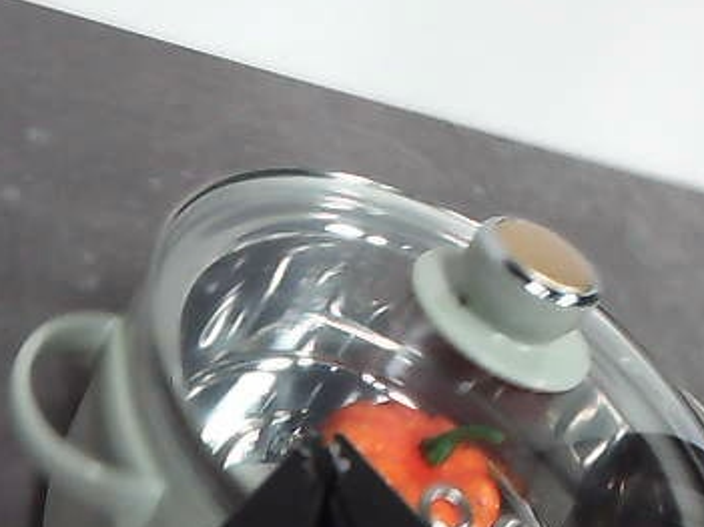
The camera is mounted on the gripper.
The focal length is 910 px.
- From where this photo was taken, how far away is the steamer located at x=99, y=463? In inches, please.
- 10.1 inches.
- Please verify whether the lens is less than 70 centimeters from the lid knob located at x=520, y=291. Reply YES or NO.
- YES.
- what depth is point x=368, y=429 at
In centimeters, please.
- 36.5 centimeters.
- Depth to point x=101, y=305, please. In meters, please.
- 0.486 meters.
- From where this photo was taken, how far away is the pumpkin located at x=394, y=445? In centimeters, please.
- 36.2 centimeters.
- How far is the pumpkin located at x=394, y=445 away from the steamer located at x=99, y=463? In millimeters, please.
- 138 millimeters.
